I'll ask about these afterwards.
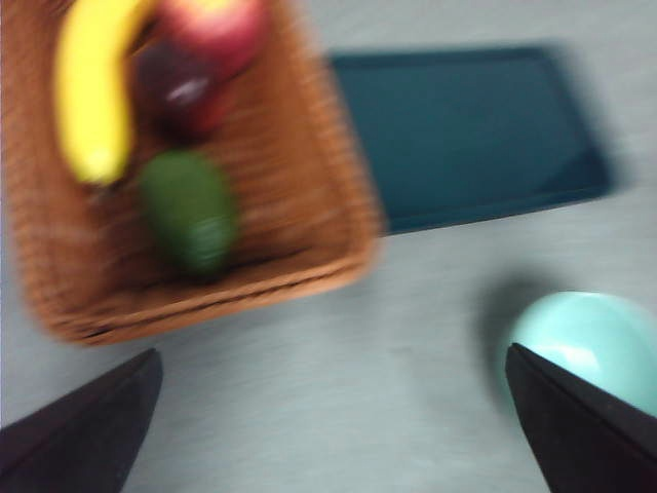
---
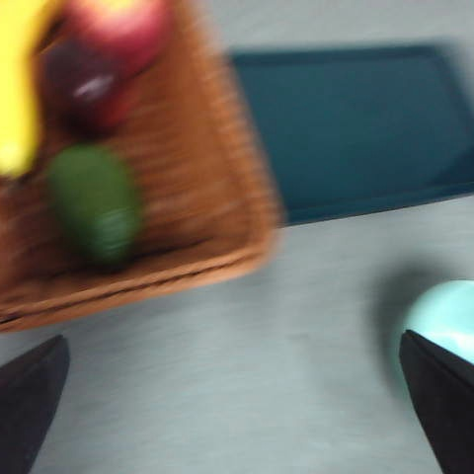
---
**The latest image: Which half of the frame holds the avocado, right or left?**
left

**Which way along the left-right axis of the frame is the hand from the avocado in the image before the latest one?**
right

